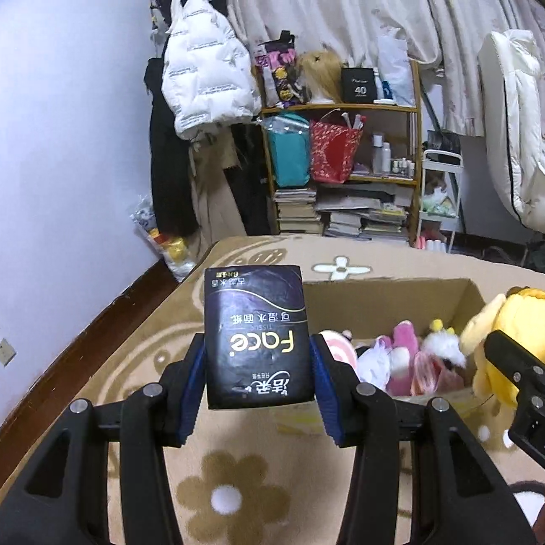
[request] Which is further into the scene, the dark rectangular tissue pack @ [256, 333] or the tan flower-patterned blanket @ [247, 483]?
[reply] The tan flower-patterned blanket
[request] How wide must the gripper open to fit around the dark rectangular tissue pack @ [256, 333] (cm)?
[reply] 4.3 centimetres
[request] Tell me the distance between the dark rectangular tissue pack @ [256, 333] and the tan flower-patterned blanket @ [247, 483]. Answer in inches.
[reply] 8.8 inches
